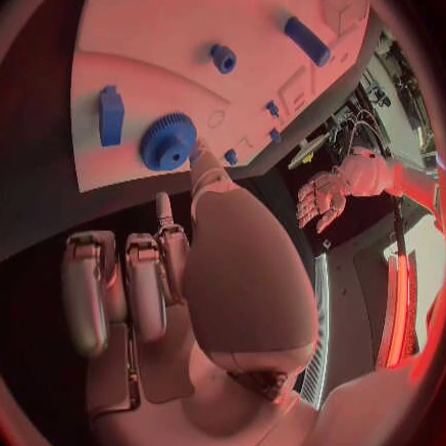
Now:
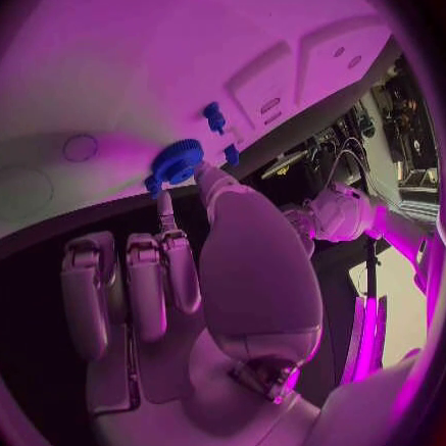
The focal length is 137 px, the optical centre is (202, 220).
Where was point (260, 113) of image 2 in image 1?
[294, 103]
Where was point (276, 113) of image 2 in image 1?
[301, 102]
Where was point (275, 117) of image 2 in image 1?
[300, 105]
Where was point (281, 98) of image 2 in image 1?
[304, 91]
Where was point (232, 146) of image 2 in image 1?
[274, 129]
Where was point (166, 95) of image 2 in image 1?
[257, 96]
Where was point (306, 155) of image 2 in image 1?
[329, 138]
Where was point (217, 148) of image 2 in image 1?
[267, 131]
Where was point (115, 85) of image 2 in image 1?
[244, 88]
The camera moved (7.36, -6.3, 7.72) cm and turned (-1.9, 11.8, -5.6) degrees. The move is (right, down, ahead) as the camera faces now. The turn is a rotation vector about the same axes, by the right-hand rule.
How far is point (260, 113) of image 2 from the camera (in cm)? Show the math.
Match in image 1: (294, 103)
Lens distortion: too large to triangulate
Estimated depth ≈ 12.4 cm
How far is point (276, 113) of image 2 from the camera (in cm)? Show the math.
Match in image 1: (301, 102)
Lens distortion: too large to triangulate
Estimated depth ≈ 13.6 cm
